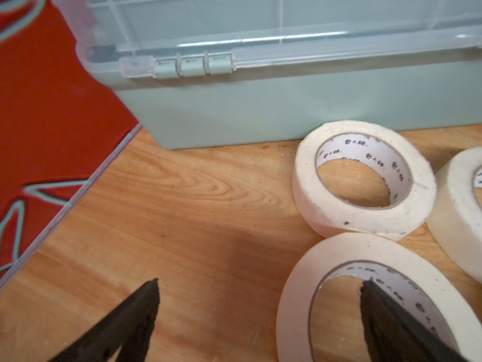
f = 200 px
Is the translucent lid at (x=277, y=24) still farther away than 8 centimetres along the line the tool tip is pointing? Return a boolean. True
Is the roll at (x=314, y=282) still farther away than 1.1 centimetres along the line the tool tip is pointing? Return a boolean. True
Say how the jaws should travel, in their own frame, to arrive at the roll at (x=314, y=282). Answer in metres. Shift 0.038 metres right, 0.031 metres down and 0.027 metres forward.
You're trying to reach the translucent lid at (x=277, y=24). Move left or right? Going by the photo, right.
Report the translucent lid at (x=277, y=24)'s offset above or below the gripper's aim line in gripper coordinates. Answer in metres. Shift 0.112 metres up.
